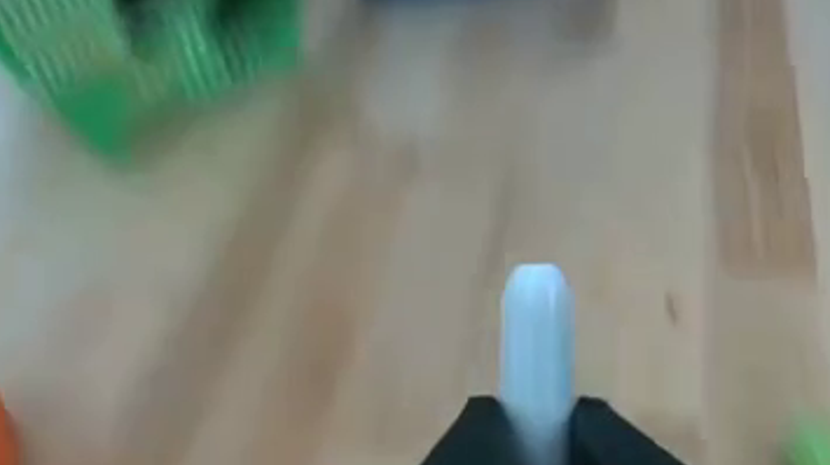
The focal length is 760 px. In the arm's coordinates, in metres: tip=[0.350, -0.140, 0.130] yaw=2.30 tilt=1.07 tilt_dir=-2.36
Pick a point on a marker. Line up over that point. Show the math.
Marker: pixel (531, 382)
Going straight down, the gripper lands at: (542, 438)
Error right in the image ≈ -0.001 m
Error up in the image ≈ 0.001 m
Image right, in the arm's axes = (cos(yaw), sin(yaw)) = (cos(2.30), sin(2.30)) = (-0.666, 0.746)
Image up, in the arm's axes = (-sin(yaw), cos(yaw)) = (-0.746, -0.666)
Move = error right × image right + error up × image up = -0.001 × (-0.666, 0.746) + 0.001 × (-0.746, -0.666) = (0.000, -0.001) m
Target = tip + move = (0.350, -0.140) + (0.000, -0.001) = (0.350, -0.141) m
Length of the move = √(0.000² + (-0.001)²) = 0.001 m
Lined up before the move (within 0.02 m)? 0.001 < 0.02, so yes
